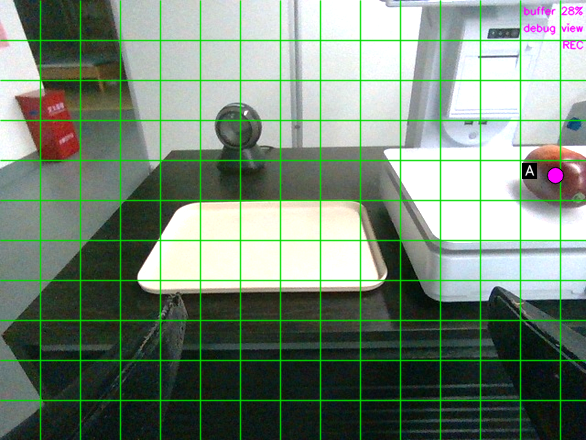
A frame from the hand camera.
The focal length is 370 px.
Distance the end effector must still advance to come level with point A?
285 millimetres
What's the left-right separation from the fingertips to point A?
Right: 260 millimetres
